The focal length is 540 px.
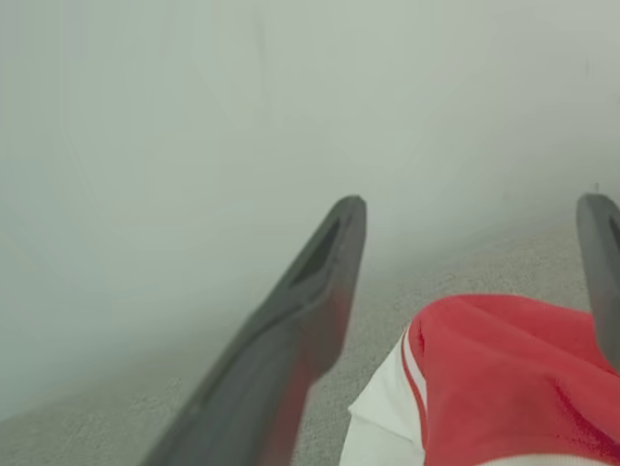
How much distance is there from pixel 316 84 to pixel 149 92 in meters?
0.110

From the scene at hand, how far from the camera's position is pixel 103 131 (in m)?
0.407

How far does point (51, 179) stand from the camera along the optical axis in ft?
1.395

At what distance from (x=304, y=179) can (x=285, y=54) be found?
0.098 m

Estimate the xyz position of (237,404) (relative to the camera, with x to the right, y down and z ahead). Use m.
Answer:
(-0.008, 0.022, 0.073)

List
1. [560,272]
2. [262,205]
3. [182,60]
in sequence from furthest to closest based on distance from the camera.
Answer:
[262,205], [182,60], [560,272]

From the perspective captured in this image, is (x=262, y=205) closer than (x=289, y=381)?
No

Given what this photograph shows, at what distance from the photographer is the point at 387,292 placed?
0.326 metres

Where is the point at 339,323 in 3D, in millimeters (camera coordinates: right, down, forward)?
(5, 15, 92)

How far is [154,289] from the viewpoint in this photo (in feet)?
1.582

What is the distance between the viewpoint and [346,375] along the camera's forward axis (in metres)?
0.281

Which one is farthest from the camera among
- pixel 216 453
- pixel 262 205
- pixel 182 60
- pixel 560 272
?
pixel 262 205

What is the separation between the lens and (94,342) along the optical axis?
19.99 inches

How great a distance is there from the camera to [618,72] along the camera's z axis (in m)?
0.388

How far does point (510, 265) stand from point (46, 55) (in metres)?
0.317

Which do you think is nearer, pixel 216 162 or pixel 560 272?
pixel 560 272

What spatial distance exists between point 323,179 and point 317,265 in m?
0.342

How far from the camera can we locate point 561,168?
0.436m

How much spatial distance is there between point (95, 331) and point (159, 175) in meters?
0.157

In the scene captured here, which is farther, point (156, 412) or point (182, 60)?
point (182, 60)

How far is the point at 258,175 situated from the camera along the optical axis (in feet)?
1.407

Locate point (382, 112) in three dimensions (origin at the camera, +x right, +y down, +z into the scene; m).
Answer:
(0.055, -0.092, 0.404)
